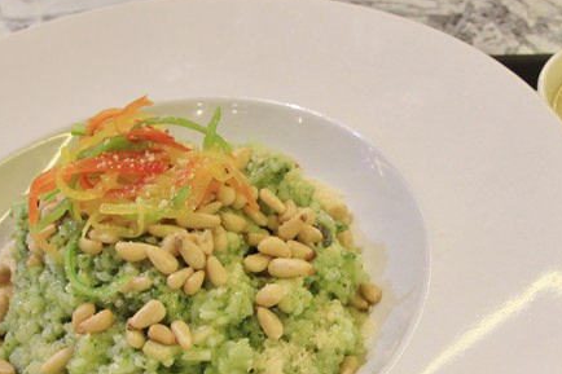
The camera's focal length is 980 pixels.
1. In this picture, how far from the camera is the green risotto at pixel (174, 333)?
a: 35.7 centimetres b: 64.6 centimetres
a
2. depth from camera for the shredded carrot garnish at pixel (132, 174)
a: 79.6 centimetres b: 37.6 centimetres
b
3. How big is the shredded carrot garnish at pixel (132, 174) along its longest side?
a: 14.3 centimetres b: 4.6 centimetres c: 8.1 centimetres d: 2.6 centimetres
c
